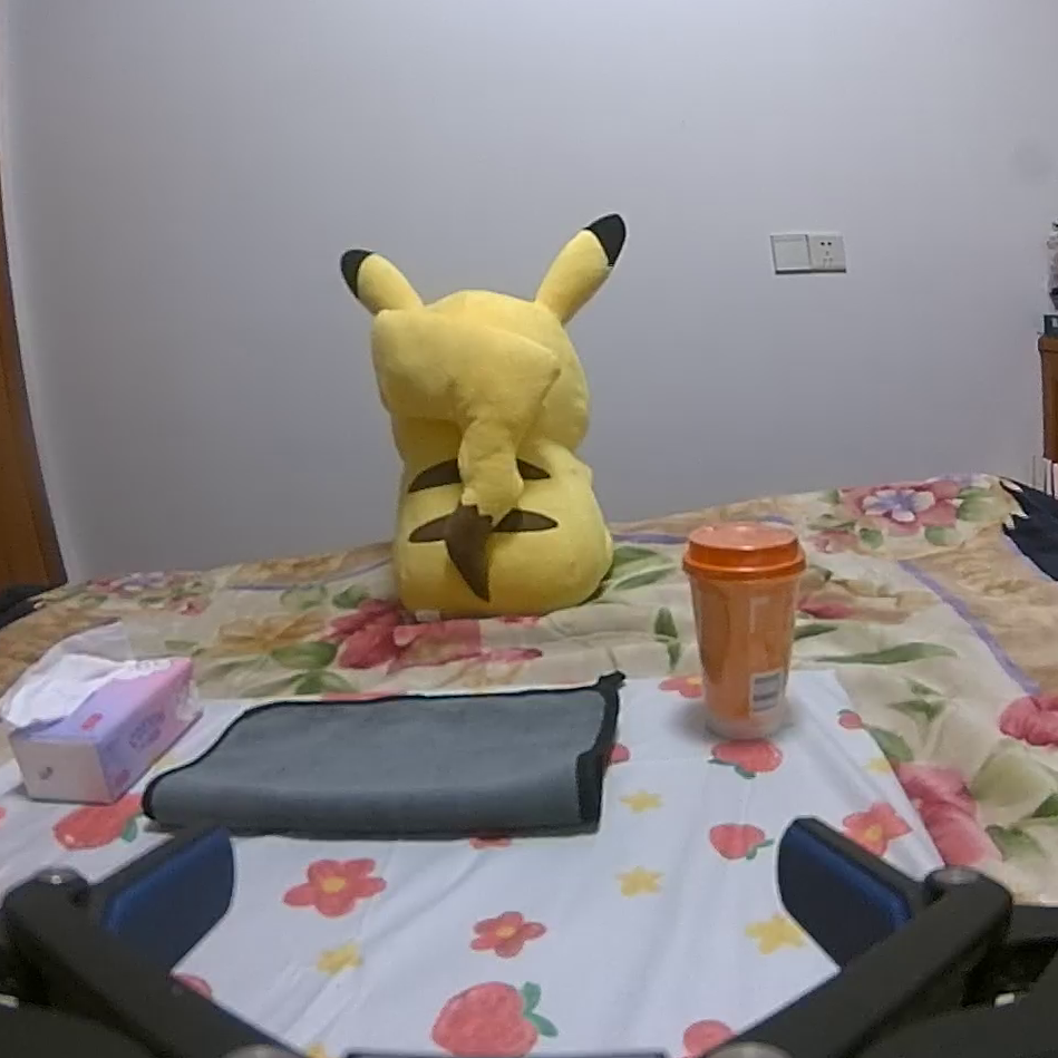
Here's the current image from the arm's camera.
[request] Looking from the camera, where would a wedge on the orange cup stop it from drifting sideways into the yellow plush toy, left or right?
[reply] Left
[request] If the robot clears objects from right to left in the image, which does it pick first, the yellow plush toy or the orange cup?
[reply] The orange cup
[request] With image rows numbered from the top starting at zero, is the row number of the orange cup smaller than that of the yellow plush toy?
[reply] No
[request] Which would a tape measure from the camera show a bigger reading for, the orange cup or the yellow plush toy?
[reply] The yellow plush toy
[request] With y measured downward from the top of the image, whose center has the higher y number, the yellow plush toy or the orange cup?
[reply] The orange cup
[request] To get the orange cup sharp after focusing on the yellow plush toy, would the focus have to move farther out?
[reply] No
